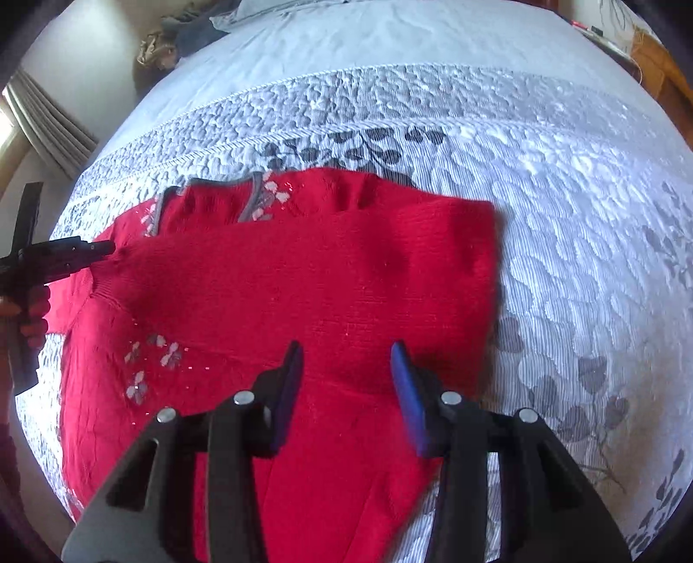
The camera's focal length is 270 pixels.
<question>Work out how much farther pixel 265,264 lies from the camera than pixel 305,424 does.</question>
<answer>Roughly 4.9 cm</answer>
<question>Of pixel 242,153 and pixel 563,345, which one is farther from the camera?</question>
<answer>Pixel 242,153</answer>
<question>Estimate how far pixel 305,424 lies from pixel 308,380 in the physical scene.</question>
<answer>Roughly 2.7 cm</answer>
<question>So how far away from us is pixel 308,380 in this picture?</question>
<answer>Roughly 14.7 cm</answer>
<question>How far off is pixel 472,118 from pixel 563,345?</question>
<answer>Roughly 22.1 cm</answer>
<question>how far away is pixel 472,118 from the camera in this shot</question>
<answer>Roughly 20.7 cm</answer>
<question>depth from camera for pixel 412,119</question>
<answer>Roughly 22.5 cm</answer>
